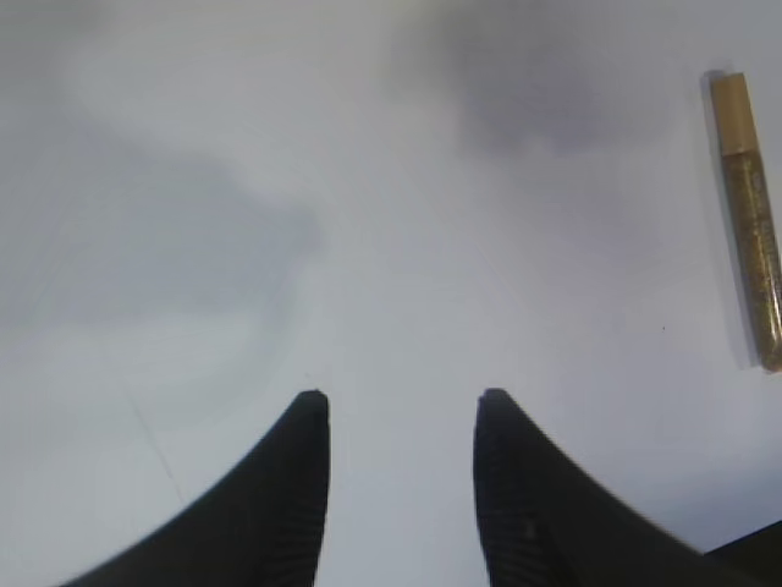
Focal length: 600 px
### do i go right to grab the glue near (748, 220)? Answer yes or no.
Yes

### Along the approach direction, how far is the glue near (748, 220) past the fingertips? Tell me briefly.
It's 14.6cm.

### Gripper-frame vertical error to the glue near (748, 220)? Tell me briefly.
Around 0.2cm up, I think.

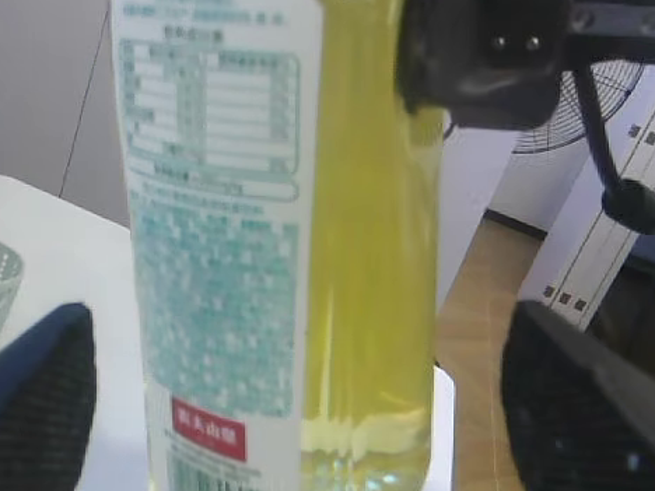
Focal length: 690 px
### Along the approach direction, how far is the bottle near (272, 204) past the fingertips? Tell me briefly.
It's 0.9cm.

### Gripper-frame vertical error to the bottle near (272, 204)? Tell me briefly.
Around 2.4cm up, I think.

